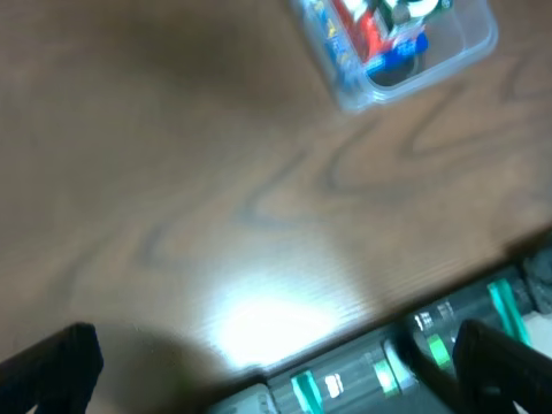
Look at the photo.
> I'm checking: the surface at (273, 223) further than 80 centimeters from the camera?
No
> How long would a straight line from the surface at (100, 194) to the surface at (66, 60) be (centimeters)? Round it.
About 14 centimeters
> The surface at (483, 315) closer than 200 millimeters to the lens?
No
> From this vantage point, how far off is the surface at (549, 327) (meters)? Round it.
About 0.42 meters
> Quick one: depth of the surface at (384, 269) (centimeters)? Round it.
About 41 centimeters
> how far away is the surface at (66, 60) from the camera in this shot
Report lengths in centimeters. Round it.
About 38 centimeters
